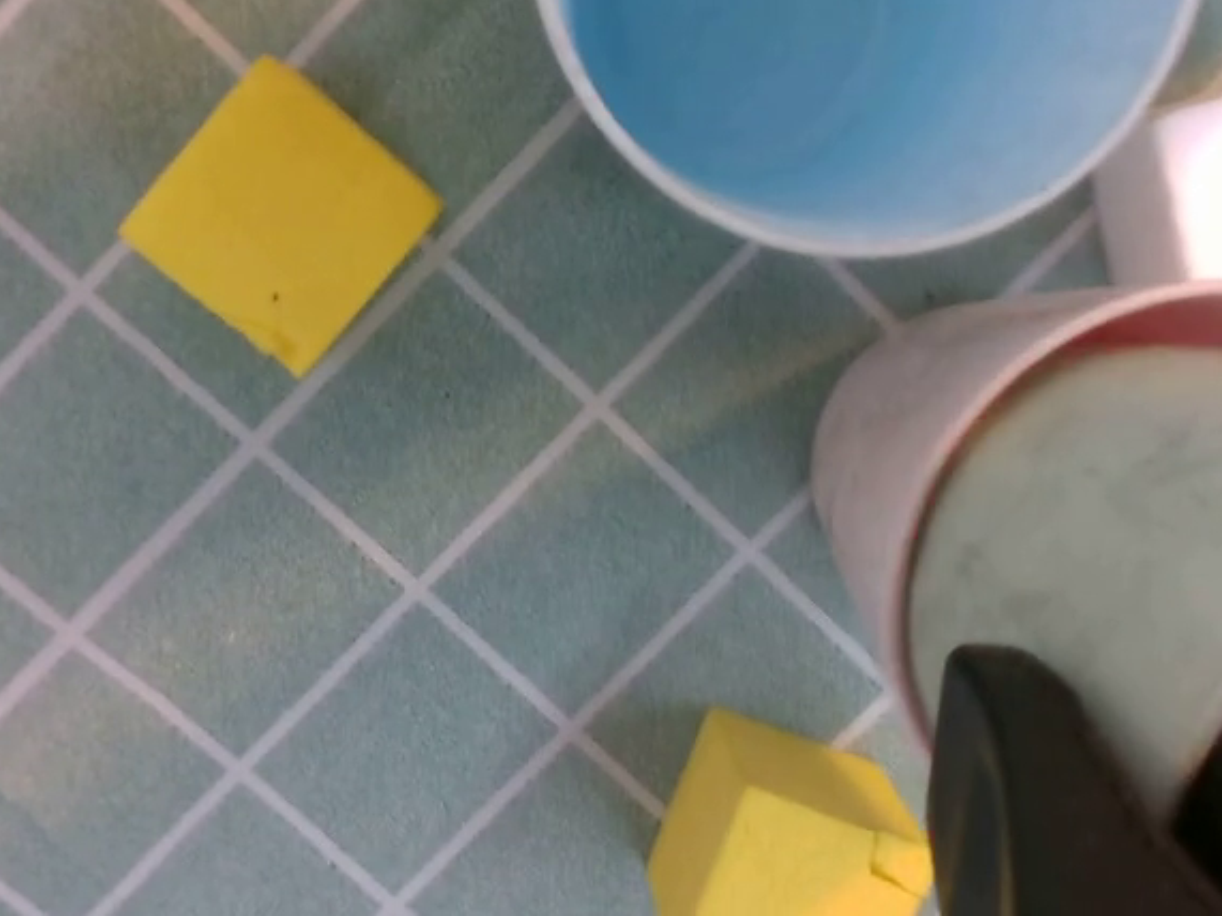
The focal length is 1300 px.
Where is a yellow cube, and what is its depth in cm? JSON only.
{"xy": [281, 219], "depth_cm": 19.9}
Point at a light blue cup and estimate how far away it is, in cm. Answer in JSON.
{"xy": [850, 71], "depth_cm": 23.0}
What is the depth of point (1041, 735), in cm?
9.6
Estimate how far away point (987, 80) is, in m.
0.177
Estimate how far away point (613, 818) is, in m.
0.250
